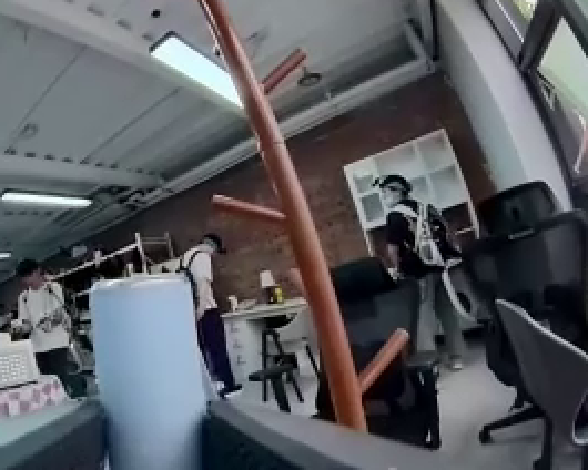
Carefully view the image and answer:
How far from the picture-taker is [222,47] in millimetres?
421

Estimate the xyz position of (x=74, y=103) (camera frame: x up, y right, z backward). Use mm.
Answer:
(1196, -1802, -2341)

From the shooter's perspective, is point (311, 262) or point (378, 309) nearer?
point (311, 262)

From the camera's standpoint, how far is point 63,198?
3270mm

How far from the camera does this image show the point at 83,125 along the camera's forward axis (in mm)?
2696

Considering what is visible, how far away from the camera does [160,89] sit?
107.01 inches

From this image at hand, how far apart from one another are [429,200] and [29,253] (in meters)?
5.532

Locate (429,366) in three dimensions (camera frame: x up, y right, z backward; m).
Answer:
(-0.378, 0.417, -1.011)

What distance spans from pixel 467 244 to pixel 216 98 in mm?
2618

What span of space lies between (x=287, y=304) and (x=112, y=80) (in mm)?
2718

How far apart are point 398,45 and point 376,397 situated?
3306 millimetres

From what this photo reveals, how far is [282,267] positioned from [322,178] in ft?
3.664

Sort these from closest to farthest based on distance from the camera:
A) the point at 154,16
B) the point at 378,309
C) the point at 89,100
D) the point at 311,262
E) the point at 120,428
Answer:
the point at 120,428 < the point at 311,262 < the point at 378,309 < the point at 154,16 < the point at 89,100

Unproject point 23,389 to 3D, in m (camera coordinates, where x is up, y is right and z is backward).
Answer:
(-0.903, -1.422, -1.334)

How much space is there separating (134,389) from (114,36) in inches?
92.80

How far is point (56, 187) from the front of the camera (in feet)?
11.966

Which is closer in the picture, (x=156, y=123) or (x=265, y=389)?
(x=265, y=389)

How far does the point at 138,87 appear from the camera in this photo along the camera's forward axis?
2.545 meters

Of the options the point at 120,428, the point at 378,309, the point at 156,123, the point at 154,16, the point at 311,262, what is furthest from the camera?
the point at 156,123

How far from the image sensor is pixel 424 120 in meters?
3.455

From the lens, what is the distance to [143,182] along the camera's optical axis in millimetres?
4332

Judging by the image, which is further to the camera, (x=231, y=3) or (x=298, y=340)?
(x=298, y=340)

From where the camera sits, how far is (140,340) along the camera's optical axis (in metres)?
0.092
